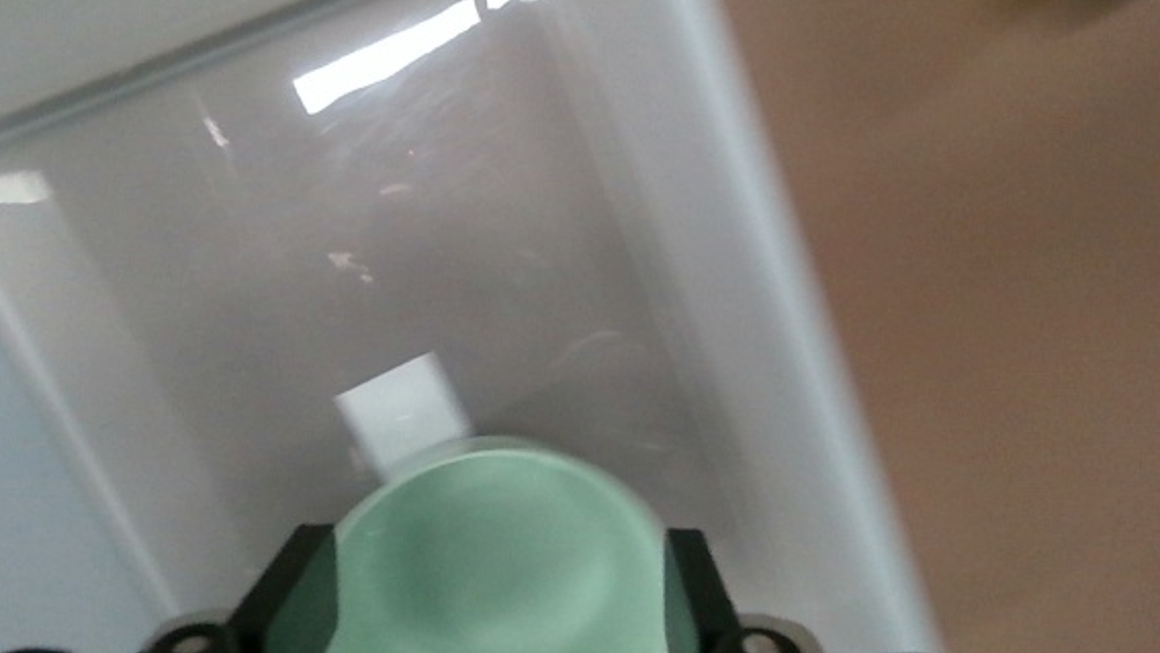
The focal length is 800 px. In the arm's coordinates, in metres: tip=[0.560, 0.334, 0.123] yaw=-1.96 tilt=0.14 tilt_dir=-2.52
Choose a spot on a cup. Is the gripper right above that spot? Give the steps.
Cup: at (500, 570)
Going straight down, the gripper lands at: (480, 377)
Gap right in the image ≈ 0.005 m
Gap up in the image ≈ -0.076 m
Image right, in the arm's axes = (cos(yaw), sin(yaw)) = (cos(-1.96), sin(-1.96)) = (-0.379, -0.925)
Image up, in the arm's axes = (-sin(yaw), cos(yaw)) = (0.925, -0.379)
Move = gap right × image right + gap up × image up = 0.005 × (-0.379, -0.925) + (-0.076) × (0.925, -0.379) = (-0.072, 0.024) m
New position = tip + move = (0.560, 0.334) + (-0.072, 0.024) = (0.488, 0.358) m
Length of the move = √((-0.072)² + 0.024²) = 0.076 m
Lined up (within 0.02 m)? 0.076 ≥ 0.02, so no
